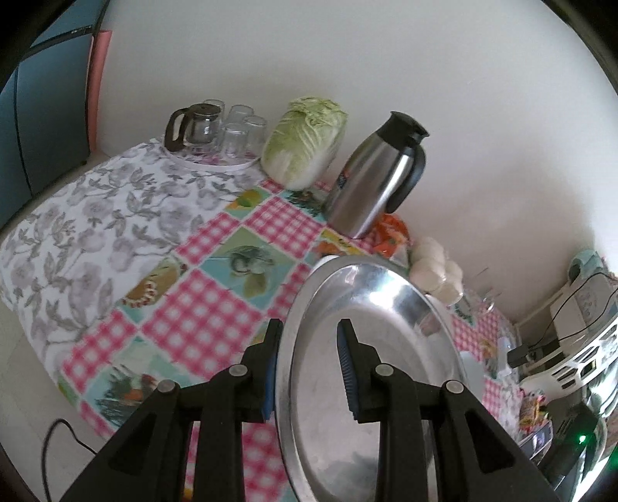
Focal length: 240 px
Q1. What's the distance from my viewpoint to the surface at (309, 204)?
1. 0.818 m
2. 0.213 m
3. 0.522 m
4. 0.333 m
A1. 3

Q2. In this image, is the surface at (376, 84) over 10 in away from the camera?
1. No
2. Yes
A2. 2

